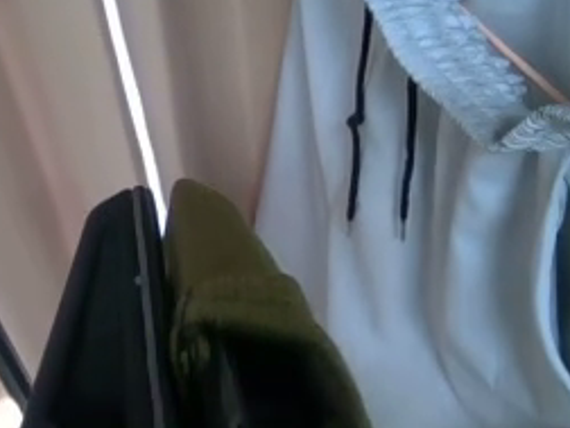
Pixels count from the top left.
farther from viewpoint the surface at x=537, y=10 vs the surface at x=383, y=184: The surface at x=383, y=184.
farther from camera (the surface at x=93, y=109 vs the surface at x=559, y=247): The surface at x=93, y=109.
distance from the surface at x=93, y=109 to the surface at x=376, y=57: 0.294 meters.
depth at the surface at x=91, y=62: 0.596 meters.
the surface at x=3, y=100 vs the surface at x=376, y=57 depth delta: 0.163 meters.
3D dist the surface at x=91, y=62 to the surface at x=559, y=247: 0.388 meters.
